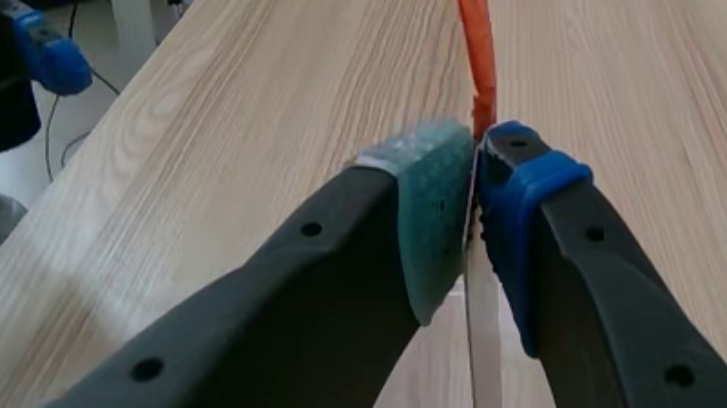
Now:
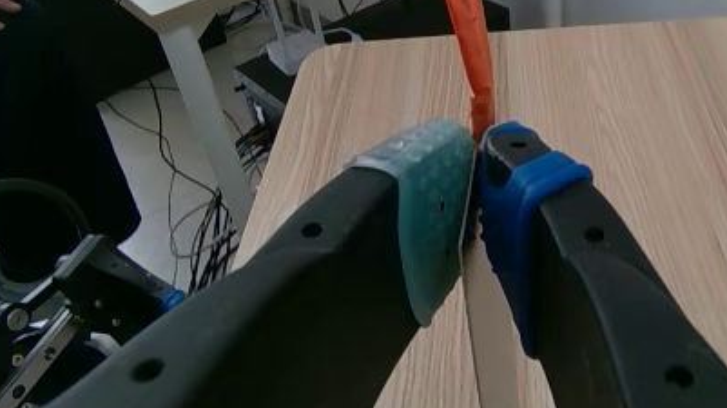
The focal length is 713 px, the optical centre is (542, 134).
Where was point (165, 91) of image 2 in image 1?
[91, 16]
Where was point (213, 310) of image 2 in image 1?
on the gripper
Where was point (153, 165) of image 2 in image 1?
hidden
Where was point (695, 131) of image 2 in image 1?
[669, 59]
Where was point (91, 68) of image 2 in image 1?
out of view
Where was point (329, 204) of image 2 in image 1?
on the gripper
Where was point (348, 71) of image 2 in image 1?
out of view
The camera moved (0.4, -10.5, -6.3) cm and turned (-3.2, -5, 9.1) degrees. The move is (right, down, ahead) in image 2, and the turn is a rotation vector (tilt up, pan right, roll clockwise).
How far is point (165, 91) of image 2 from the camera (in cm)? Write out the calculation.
Match in image 1: (91, 16)
Lens distortion: small
Corrected for the turn = (91, 16) rotated by (3.2, 5, -9.1) degrees = (155, 47)
Disparity in y = 47 - 91 = -44 px
Pixels from centre = 47 - 134 = -87 px
Depth = (focal length × move down - pixels from centre × move ahead) / disparity = (713 × (-10.5) - (-87) × (-6.3)) / (-44) = (-7486.5 - 548.1) / (-44) = -8034.6 / (-44) = 182.6 cm
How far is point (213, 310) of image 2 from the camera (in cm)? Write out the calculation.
Match in image 1: it moves with the camera, so can't triangulate
Depth by eye ≈ 7.1 cm
